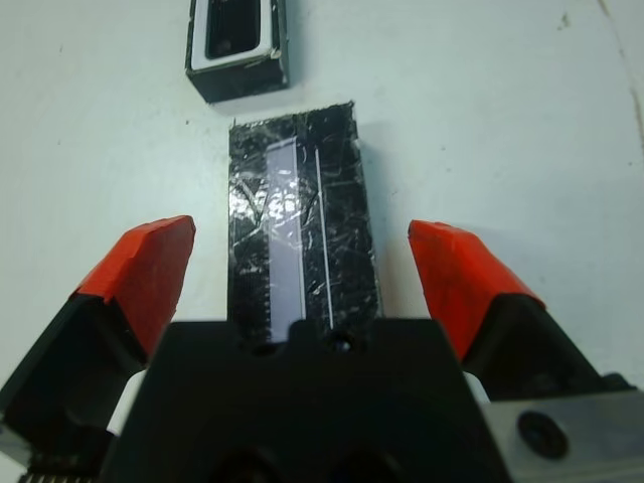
### Where along the depth axis is the spot at pixel (279, 255), counting from the camera?
111 mm

### Quick one: the spot at pixel (66, 326) or the spot at pixel (496, 224), which is farther out from the camera?
the spot at pixel (496, 224)

### In this picture, how far from the camera is the spot at pixel (296, 251)?
111 mm

### Let me check the distance from the spot at pixel (479, 225) to the spot at pixel (279, 255).
82 mm

### Can you tell if the spot at pixel (479, 225) is more than 60 mm away from the camera? Reply YES or NO.
YES

